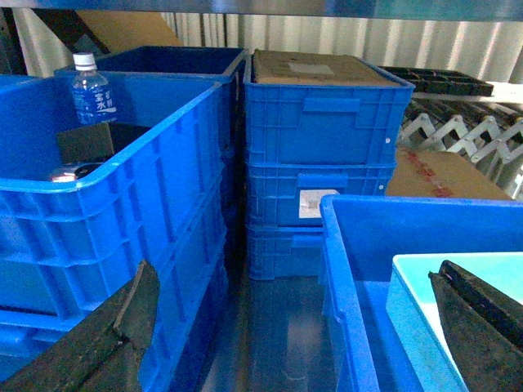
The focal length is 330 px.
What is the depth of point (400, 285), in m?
0.470
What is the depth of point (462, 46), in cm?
152.1
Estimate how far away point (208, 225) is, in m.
0.615
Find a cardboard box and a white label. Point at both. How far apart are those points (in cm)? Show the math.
Cardboard box: at (274, 67), depth ≈ 73.6 cm
White label: at (311, 196), depth ≈ 70.7 cm
Gap in the image plane ≈ 29.9 cm
Depth gap = 73.6 - 70.7 = 2.9 cm
Straight-line distance = sqrt(gap in the image plane^2 + depth gap^2) = sqrt(29.9^2 + 2.9^2) = 30.0 cm
